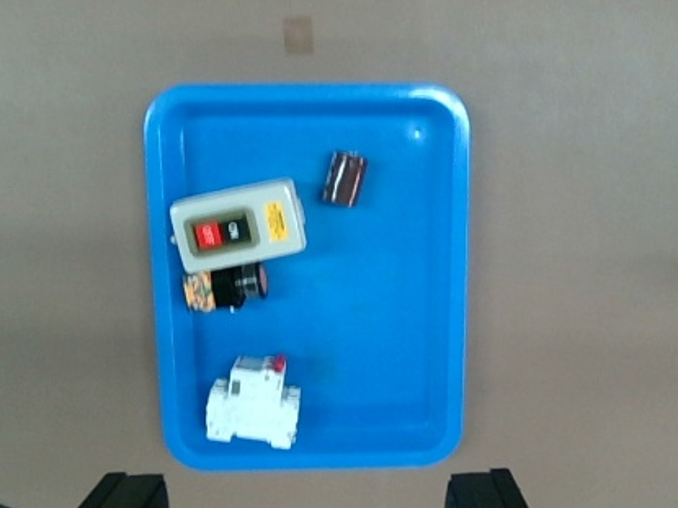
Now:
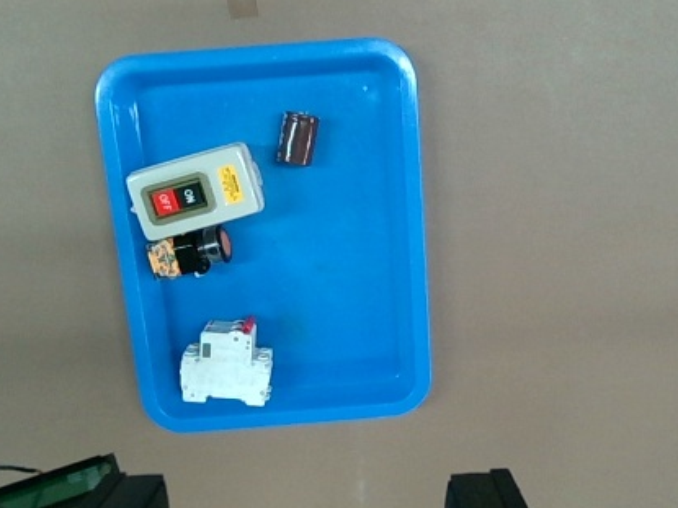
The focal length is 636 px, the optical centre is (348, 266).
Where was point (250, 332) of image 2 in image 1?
[281, 371]
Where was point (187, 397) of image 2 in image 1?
[211, 435]
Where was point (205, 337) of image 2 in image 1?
[235, 374]
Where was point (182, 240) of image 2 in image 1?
[220, 274]
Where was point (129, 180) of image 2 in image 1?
[173, 210]
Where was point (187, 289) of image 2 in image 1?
[220, 323]
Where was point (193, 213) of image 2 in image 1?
[236, 248]
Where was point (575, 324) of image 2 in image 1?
[610, 382]
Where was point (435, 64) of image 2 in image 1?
[487, 112]
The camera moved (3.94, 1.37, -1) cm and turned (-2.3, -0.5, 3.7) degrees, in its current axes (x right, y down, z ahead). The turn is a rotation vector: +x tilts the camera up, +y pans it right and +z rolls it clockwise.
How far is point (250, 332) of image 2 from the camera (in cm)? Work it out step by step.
Match in image 1: (281, 371)
Lens distortion: small
With the camera's turn undone = (281, 371) rotated by (2.3, 0.5, -3.7) degrees = (293, 349)
Shift in x = 293 − 250 = 43 px
Pixels from centre = 293 − 348 = -55 px
Depth = (focal length × move right − pixels from centre × move ahead) / shift = (636 × 3.94 − (-55) × (-1)) / 43 = (2505.84 − 55) / 43 = 2450.84 / 43 = 57.0 cm
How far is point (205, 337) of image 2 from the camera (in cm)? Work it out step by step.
Match in image 1: (235, 374)
Lens distortion: small
With the camera's turn undone = (235, 374) rotated by (2.3, 0.5, -3.7) degrees = (248, 355)
Shift in x = 248 − 205 = 43 px
Pixels from centre = 248 − 348 = -100 px
Depth = (focal length × move right − pixels from centre × move ahead) / shift = (636 × 3.94 − (-100) × (-1)) / 43 = (2505.84 − 100) / 43 = 2405.84 / 43 = 55.9 cm
